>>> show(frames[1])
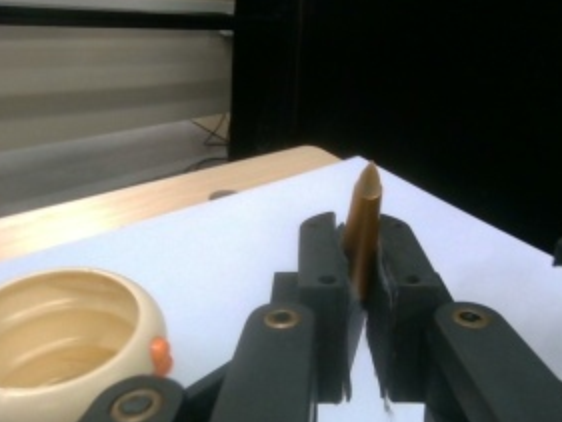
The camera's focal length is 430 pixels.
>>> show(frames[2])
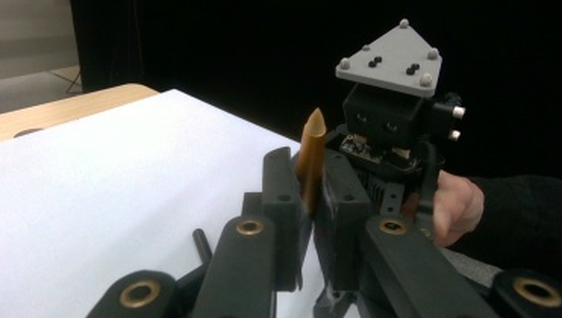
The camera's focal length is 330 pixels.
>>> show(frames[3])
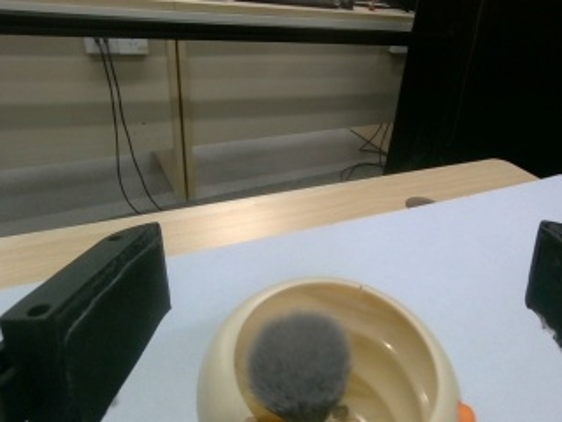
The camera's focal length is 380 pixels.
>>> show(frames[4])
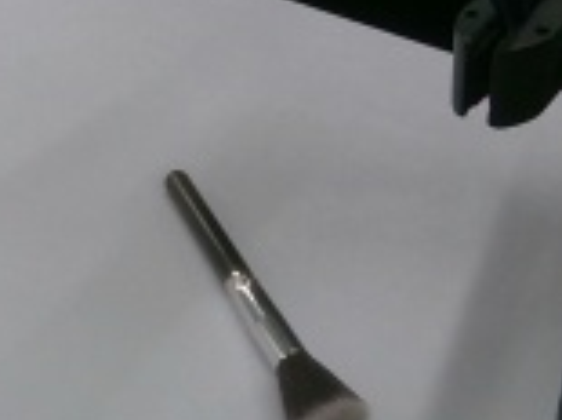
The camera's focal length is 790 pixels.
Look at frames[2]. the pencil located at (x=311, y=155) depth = 8.8 cm
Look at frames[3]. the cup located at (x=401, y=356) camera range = 17.0 cm
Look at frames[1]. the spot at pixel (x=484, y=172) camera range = 109.2 cm
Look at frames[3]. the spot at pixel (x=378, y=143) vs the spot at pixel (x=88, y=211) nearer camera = the spot at pixel (x=88, y=211)
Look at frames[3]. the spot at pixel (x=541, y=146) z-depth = 107.1 cm
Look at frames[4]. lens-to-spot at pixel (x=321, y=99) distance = 46.9 cm
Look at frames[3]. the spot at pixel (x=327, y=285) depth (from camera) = 17.6 cm
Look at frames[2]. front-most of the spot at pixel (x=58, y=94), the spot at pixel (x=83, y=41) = the spot at pixel (x=83, y=41)
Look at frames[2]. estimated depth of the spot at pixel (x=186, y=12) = 117.6 cm
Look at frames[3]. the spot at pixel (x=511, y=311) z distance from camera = 29.8 cm
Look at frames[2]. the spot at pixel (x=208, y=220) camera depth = 34.8 cm
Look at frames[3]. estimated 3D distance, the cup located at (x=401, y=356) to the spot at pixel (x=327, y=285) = 4.6 cm
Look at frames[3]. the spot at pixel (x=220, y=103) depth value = 140.2 cm
